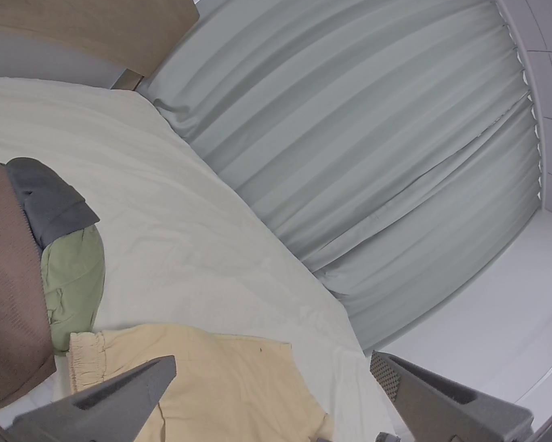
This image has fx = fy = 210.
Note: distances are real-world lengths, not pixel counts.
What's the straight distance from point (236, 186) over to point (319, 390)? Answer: 40.0 in
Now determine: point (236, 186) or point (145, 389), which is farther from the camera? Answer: Point (236, 186)
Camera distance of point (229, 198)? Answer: 38.0 in
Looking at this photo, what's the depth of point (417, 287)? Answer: 59.6 in
